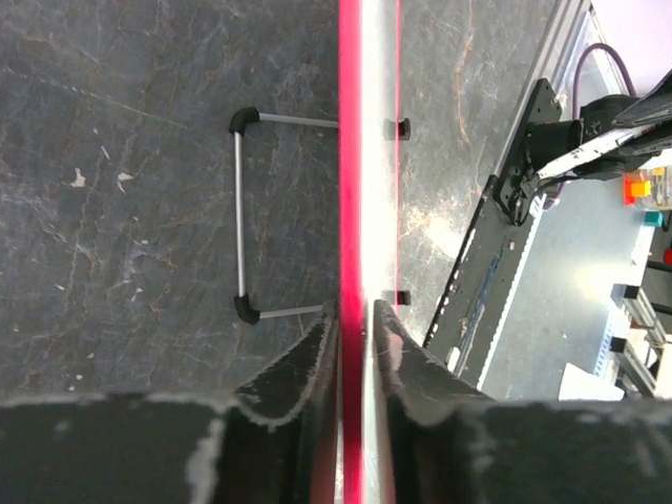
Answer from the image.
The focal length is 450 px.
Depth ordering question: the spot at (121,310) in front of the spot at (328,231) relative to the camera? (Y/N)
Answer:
Y
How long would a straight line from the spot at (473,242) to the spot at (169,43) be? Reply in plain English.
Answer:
Measured in 3D, the distance from the spot at (473,242) to the spot at (169,43) is 37.3 cm.
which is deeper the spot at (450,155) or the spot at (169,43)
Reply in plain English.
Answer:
Seen from the camera, of the spot at (450,155) and the spot at (169,43) the further one is the spot at (450,155).
